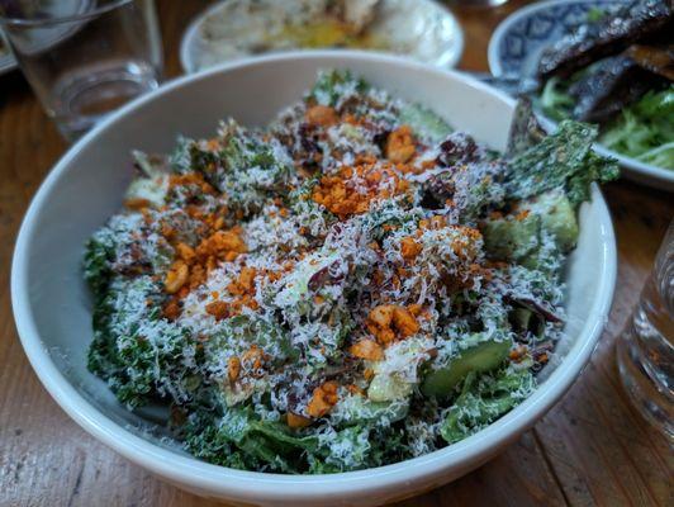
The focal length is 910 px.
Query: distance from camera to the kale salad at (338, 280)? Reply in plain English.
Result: That's 312 millimetres.
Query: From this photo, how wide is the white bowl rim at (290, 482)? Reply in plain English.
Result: Approximately 178 millimetres.
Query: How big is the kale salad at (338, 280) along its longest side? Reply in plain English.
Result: About 196 millimetres.
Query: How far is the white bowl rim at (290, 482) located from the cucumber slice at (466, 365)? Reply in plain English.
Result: About 75 millimetres.
